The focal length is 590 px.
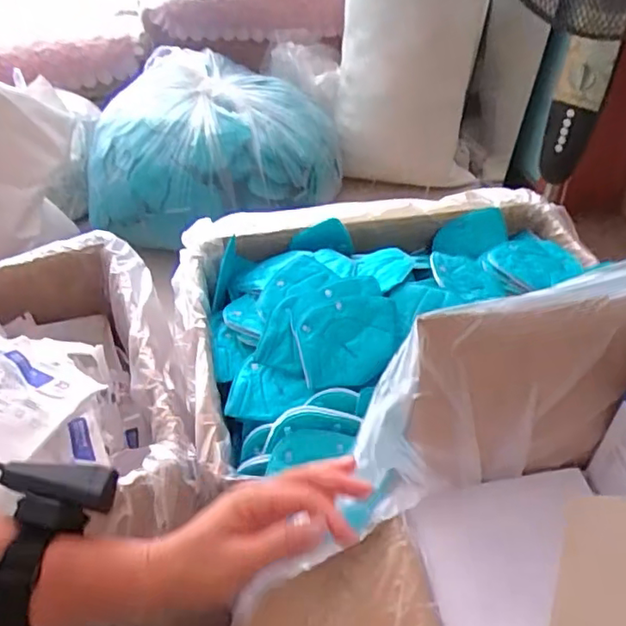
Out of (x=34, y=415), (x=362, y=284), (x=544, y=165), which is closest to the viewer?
(x=34, y=415)

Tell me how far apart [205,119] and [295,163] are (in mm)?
270

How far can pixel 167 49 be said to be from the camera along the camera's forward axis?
1594 millimetres

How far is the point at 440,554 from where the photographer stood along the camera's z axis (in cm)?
57.9

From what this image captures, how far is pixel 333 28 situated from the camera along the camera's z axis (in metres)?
1.900

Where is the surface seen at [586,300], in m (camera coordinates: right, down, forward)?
(0.221, -0.010, 0.476)

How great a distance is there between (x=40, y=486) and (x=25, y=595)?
2.53 inches

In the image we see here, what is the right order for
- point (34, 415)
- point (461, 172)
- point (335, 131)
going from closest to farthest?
point (34, 415) < point (335, 131) < point (461, 172)

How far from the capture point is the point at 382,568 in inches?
20.89

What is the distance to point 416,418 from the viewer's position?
19.74 inches

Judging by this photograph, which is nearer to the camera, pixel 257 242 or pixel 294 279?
pixel 294 279

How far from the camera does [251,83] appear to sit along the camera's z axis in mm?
1655

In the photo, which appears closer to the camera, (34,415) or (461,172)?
(34,415)

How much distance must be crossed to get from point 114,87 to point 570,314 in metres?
1.630

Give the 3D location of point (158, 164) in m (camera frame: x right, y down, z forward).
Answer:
(-0.397, -0.384, 1.509)

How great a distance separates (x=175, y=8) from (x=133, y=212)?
584 mm

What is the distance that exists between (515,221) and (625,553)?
2.292ft

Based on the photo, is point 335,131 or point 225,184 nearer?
point 225,184

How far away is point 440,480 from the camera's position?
1.799 ft

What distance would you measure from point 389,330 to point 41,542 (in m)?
0.420

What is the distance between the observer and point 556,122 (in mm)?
1021

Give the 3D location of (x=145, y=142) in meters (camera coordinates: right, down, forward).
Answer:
(-0.427, -0.433, 1.488)

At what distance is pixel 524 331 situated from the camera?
479 millimetres
